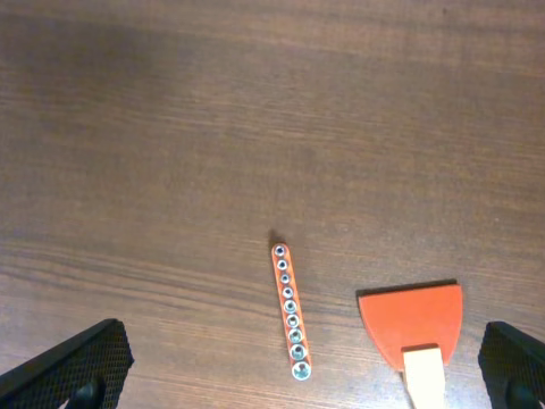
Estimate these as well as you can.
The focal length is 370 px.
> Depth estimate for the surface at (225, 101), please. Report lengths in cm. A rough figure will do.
approx. 38 cm
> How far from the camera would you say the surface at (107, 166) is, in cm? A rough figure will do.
approx. 38 cm
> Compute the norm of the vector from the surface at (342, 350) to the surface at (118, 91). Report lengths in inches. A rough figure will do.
approx. 13 in
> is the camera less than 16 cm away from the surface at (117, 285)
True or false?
false
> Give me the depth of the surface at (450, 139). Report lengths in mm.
approx. 361 mm
